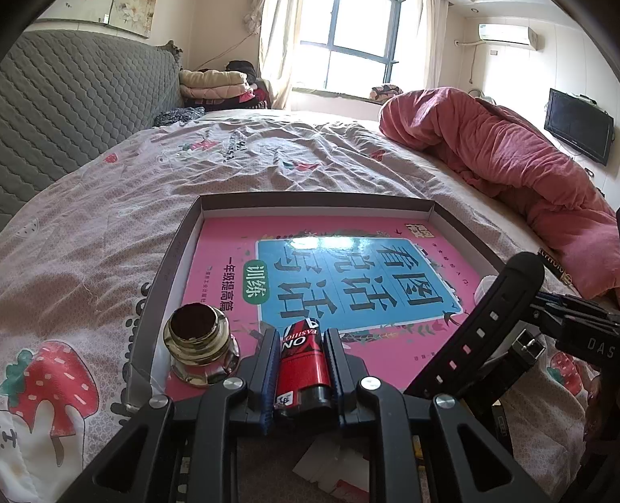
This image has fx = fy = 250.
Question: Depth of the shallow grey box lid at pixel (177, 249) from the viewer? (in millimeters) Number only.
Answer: 177

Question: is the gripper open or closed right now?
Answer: The jaws are partly closed, with a small red and black cylinder between them.

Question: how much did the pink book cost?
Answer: Can't tell what it cost from this photo.

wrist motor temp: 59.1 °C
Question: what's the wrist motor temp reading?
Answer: 59.1 °C

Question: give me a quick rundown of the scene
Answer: It's a bright bedroom seen from over a bed with a strawberry-print sheet. A shallow tray on the bed holds a pink book with a blue title panel, a shiny gold-toned item with a dark round top and a watch-like black strap, and the gripper has a red and black cylinder between its jaws. Behind are a pink quilt, folded bedding, a window, a wall-mounted screen and an air conditioner.

